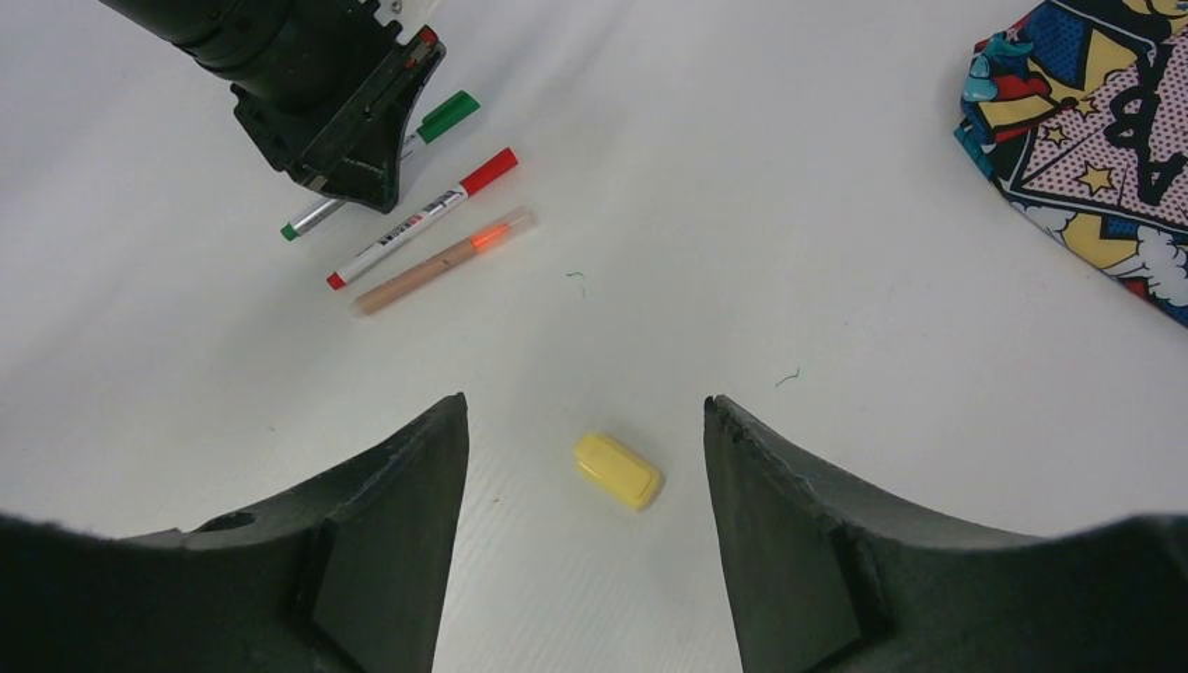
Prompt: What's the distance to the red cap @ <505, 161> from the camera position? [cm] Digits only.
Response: 38.3

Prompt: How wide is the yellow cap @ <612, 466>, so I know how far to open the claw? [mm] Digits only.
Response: 23

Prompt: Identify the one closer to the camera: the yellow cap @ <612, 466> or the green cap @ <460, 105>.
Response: yellow cap

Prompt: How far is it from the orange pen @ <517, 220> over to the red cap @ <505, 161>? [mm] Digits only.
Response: 45

